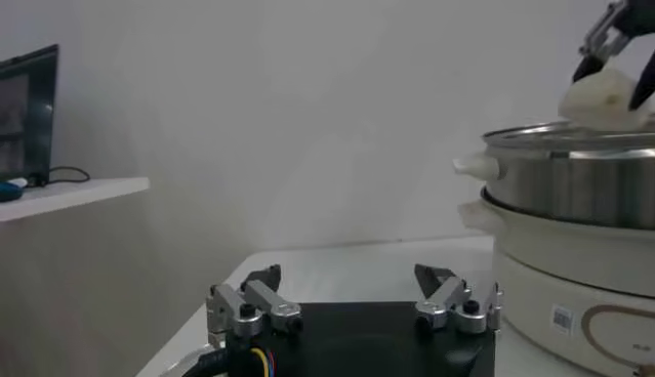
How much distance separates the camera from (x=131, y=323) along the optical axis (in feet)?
2.76

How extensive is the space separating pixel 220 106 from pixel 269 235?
294 millimetres

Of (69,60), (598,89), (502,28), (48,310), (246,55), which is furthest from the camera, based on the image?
(48,310)

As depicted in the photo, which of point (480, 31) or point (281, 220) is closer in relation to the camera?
point (480, 31)

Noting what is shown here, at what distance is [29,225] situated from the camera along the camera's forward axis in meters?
0.83

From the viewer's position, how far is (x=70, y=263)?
0.83 meters

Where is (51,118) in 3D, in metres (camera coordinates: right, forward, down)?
(-0.492, 0.600, -0.125)

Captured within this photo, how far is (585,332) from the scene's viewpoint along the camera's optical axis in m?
0.29

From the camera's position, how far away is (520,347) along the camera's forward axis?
34.8 centimetres

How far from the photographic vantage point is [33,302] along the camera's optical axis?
87.2cm

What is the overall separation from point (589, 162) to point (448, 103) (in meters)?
0.41

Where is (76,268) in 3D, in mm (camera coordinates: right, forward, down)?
(-626, 834, 200)

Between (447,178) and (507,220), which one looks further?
(447,178)

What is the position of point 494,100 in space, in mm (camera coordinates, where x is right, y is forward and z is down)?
(316, 632, -166)

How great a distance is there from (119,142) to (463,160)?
2.395 feet

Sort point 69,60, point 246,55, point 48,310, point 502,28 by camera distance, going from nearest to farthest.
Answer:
point 502,28
point 246,55
point 69,60
point 48,310

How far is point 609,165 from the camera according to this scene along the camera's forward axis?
252 mm

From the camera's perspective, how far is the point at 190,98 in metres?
0.71

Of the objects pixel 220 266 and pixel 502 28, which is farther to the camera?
pixel 220 266

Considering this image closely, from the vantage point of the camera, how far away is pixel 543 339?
0.32 m

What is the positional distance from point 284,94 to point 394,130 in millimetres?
233

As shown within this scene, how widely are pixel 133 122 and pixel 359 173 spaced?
508 millimetres

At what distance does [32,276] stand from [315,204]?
765mm
